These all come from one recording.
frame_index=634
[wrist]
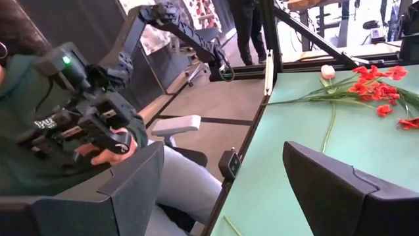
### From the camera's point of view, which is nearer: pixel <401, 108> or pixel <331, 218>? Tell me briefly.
It looks like pixel <331, 218> is nearer.

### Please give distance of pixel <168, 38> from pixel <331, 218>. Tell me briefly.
Roughly 3.321 meters.

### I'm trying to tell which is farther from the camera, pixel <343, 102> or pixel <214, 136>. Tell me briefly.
Pixel <214, 136> is further.

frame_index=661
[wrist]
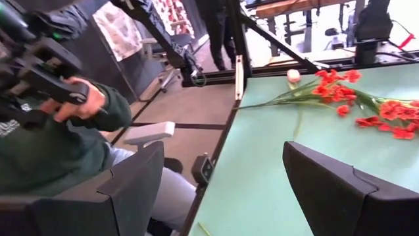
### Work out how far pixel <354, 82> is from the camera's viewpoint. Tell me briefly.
Its depth is about 0.542 meters.

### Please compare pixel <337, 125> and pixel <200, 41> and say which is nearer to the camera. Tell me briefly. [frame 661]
Pixel <337, 125> is closer.

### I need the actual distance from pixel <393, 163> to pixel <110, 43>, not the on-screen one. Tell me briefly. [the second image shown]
Straight line: 2.951 meters.

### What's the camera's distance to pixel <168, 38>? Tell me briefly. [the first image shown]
That's 3.105 meters.

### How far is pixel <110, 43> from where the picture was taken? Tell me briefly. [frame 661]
2.666 meters, roughly.

